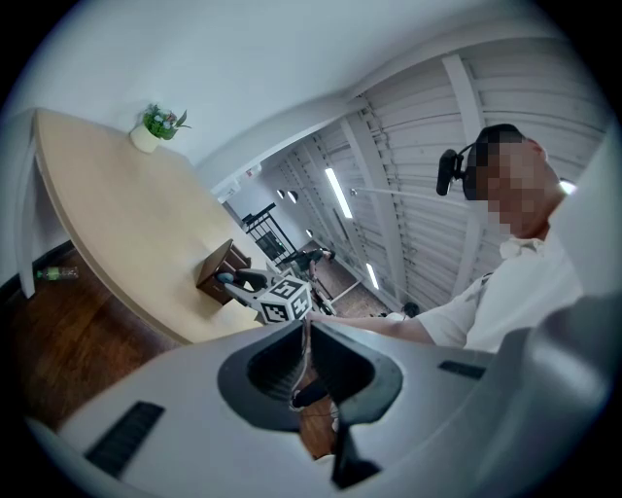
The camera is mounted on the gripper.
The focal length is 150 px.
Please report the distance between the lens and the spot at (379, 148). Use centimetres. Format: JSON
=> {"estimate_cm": 187.0}
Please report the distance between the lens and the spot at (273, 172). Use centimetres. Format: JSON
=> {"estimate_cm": 428.4}
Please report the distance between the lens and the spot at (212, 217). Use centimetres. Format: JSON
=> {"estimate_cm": 69.9}
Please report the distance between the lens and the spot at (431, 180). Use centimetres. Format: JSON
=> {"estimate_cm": 149.6}
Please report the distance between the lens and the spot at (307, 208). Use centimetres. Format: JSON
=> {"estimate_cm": 479.3}
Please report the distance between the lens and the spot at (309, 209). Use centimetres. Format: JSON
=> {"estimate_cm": 482.1}
